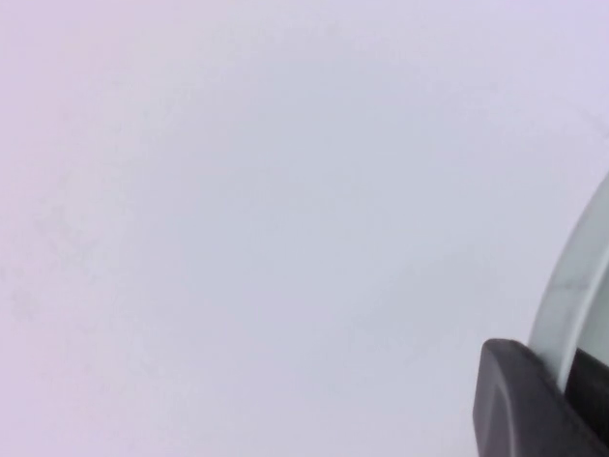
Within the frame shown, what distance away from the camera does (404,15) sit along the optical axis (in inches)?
7.85

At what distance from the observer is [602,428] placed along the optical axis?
0.087m

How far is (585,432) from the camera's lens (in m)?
0.078

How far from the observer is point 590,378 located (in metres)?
0.094

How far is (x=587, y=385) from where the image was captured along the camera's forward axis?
9.2 cm

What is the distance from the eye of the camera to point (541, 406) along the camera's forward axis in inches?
3.34

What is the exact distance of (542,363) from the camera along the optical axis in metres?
0.100
